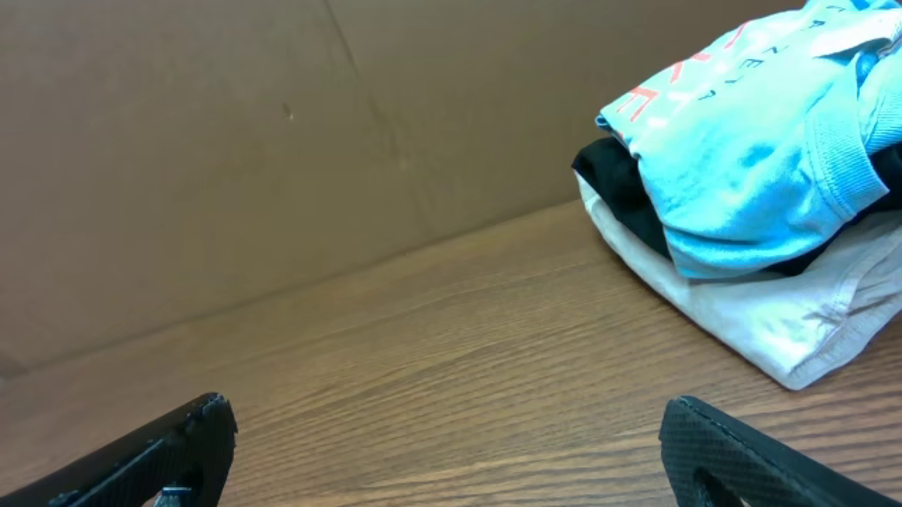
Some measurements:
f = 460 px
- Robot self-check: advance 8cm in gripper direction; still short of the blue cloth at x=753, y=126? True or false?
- True
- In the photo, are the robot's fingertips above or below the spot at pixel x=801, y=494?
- Above
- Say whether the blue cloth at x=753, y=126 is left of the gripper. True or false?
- False
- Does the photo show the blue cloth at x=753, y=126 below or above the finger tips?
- Above
